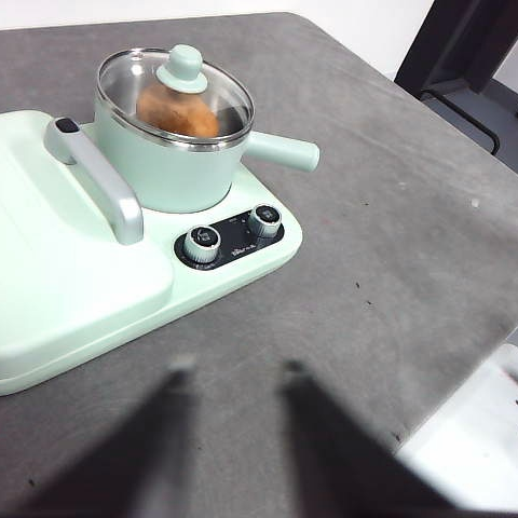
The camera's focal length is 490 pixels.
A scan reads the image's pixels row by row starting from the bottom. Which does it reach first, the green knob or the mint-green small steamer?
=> the mint-green small steamer
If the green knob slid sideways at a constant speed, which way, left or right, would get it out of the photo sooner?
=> left
